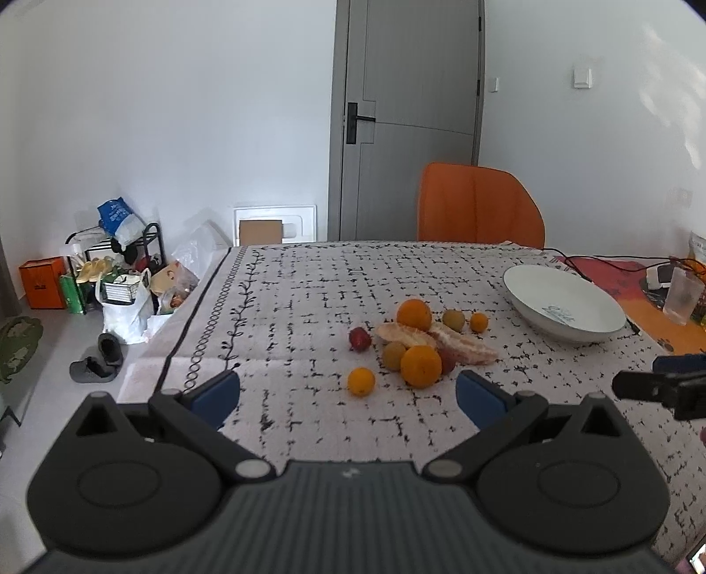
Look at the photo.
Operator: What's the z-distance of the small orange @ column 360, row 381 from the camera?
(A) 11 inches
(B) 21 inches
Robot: A
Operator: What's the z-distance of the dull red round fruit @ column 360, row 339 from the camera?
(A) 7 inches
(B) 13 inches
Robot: B
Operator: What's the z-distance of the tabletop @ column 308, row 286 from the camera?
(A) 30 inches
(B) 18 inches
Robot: B
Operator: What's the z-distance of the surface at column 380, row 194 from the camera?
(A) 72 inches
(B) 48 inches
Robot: A
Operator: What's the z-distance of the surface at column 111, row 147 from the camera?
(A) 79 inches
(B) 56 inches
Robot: B
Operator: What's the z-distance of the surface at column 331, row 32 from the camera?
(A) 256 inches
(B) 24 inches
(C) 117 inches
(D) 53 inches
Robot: D
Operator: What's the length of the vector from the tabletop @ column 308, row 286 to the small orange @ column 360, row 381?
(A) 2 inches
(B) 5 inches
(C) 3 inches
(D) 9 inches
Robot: D
